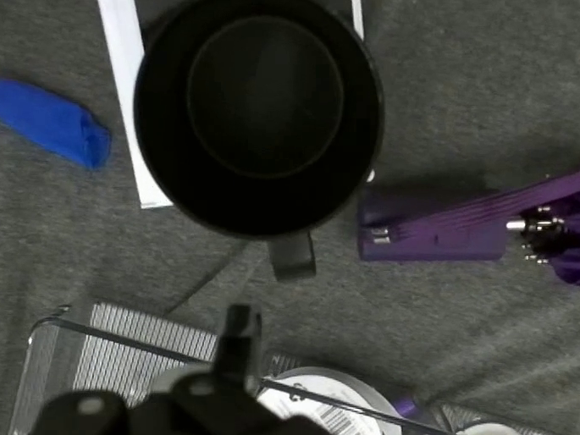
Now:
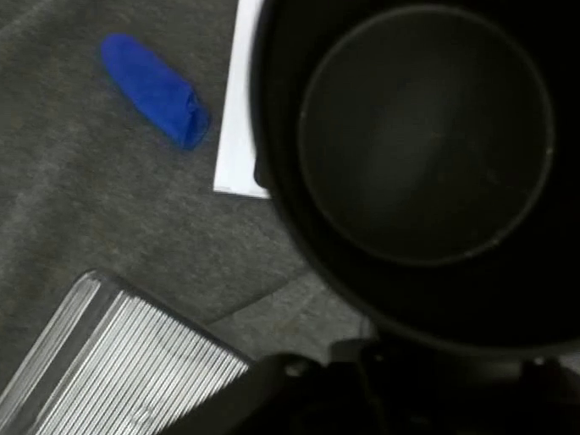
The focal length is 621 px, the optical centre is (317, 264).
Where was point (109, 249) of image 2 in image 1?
[65, 270]
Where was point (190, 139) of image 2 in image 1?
[96, 159]
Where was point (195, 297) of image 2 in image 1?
[152, 291]
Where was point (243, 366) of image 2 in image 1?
[212, 337]
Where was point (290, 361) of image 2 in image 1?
on the gripper
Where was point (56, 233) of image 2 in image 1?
[15, 268]
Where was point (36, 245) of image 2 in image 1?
[3, 282]
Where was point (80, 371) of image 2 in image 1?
[77, 373]
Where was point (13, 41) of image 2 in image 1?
out of view
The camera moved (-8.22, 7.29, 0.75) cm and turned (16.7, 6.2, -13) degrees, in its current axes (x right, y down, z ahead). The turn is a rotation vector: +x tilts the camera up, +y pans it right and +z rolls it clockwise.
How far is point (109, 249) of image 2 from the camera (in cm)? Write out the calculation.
Match in image 1: (65, 270)
Lens distortion: small
Without the rotation = (65, 270) rotated by (-16.7, -6.2, 13) degrees = (-43, 389)
Shift in x = -43 - 109 = -152 px
Pixels from centre = -43 - 317 = -360 px
Depth = (focal length * move right - pixels from centre * move ahead) / shift = (621 * (-8.22) - (-360) * 0.75) / (-152) = (-5104.62 - (-270)) / (-152) = -4834.62 / (-152) = 31.8 cm
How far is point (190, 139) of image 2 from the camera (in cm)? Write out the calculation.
Match in image 1: (96, 159)
Lens distortion: small
Without the rotation = (96, 159) rotated by (-16.7, -6.2, 13) degrees = (32, 283)
Shift in x = 32 - 190 = -158 px
Pixels from centre = 32 - 317 = -285 px
Depth = (focal length * move right - pixels from centre * move ahead) / shift = (621 * (-8.22) - (-285) * 0.75) / (-158) = (-5104.62 - (-213.75)) / (-158) = -4890.87 / (-158) = 31.0 cm
